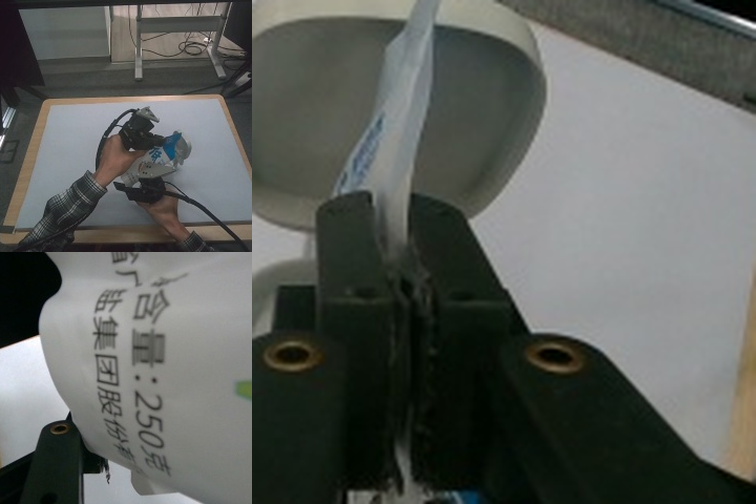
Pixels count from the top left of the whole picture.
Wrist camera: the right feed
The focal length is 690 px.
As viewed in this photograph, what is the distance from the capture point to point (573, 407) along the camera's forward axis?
2.84 inches

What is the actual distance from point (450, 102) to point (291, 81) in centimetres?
3.8

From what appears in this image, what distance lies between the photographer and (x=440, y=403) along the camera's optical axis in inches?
3.44

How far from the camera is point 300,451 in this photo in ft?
0.196

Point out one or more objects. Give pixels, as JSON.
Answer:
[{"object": "pouch", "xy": [396, 160]}]

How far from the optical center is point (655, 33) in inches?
58.90

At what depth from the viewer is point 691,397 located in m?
0.335

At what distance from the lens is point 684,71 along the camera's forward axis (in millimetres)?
1465

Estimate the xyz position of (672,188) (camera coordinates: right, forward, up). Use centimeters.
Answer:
(8.5, 39.4, 3.3)

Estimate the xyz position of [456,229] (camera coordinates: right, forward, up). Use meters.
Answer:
(-0.008, 0.115, 0.004)

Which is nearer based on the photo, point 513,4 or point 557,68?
point 557,68

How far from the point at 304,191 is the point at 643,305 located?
0.209 m

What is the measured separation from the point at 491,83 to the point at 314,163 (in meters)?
0.052

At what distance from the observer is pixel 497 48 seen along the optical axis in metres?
0.152

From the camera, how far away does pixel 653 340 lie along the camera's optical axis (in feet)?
1.128

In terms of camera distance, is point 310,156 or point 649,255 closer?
point 310,156

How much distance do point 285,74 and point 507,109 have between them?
5.4 centimetres

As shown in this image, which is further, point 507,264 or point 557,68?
point 557,68
